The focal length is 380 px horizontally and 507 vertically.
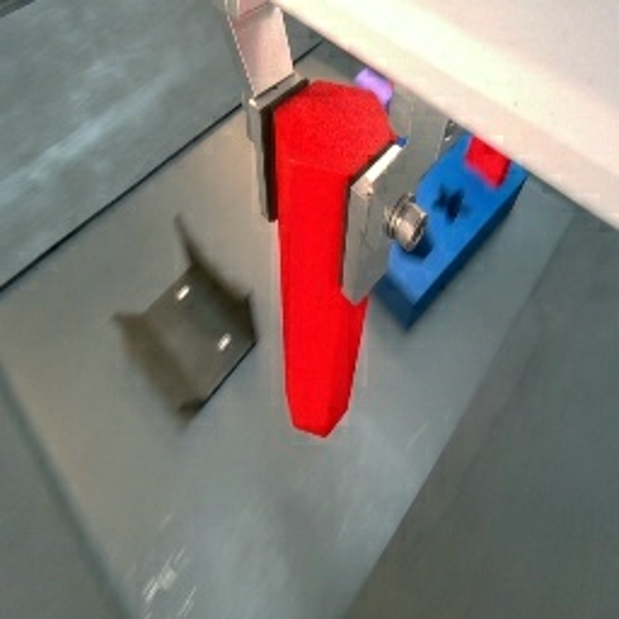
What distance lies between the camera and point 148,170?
55.1 cm

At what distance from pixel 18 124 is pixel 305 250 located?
1.723 feet

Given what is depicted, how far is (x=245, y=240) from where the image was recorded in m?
0.504

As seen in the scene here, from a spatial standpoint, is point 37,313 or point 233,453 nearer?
point 233,453

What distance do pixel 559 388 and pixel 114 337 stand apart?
469 millimetres

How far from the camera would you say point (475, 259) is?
1.598 feet

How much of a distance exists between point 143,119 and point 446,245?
44.0 cm

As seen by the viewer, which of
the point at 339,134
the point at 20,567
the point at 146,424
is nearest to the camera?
the point at 339,134

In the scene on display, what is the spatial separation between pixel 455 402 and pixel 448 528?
119 mm

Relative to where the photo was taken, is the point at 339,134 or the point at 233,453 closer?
the point at 339,134

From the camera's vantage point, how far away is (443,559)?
0.300 metres

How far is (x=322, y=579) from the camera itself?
339 mm

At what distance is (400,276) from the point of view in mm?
414

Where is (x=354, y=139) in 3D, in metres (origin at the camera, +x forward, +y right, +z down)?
(0.120, 0.017, -0.041)

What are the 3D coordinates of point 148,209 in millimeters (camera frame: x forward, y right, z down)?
(528, -216, -106)

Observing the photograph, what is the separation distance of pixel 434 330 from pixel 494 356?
0.070 meters

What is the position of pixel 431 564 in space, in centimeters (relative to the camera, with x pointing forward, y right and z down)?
(30.3, 10.5, 15.5)

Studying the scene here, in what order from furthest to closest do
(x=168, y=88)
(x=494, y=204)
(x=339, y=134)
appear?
(x=168, y=88) > (x=494, y=204) > (x=339, y=134)

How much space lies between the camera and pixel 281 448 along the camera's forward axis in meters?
0.389

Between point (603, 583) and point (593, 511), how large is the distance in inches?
1.55

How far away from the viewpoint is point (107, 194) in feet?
1.724

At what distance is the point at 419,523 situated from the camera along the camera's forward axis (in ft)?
1.104

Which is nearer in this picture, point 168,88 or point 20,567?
point 20,567
